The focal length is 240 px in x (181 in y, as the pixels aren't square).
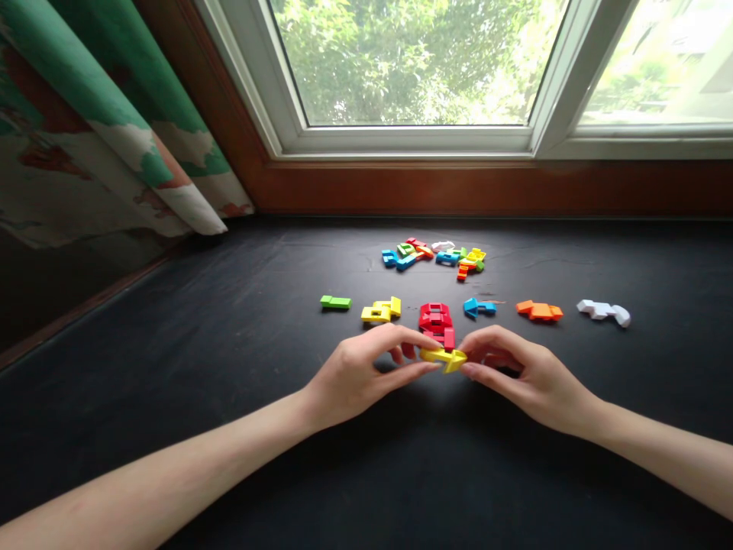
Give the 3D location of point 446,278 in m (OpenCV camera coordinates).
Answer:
(0.128, 0.007, 0.365)

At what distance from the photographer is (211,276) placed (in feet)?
1.432

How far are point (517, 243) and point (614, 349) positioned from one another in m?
0.280

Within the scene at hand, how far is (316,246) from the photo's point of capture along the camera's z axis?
1.583ft

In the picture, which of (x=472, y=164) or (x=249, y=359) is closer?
(x=249, y=359)

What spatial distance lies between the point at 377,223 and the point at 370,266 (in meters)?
0.204

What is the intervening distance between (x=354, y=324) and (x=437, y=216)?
1.367 feet

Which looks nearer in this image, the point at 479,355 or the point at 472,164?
the point at 479,355

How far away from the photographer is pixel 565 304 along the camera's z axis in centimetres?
28.4

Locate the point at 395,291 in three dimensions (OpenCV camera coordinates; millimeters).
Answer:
(45, 33, 353)

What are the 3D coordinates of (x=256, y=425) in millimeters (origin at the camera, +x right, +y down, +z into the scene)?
(-82, 152, 200)

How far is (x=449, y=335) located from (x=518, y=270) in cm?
20.9

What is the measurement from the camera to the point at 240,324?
339mm

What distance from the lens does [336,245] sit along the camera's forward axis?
47.9 cm

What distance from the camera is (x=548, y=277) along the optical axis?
33.4cm

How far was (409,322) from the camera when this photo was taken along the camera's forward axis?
304mm

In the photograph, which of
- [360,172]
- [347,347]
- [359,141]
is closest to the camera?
[347,347]

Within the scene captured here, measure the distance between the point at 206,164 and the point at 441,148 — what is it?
0.446 m

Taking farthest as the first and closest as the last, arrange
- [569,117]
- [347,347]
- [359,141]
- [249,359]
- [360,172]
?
[360,172], [359,141], [569,117], [249,359], [347,347]

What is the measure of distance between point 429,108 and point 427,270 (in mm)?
4315

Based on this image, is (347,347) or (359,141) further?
(359,141)

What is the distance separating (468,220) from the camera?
530mm

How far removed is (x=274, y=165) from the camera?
1.774 ft
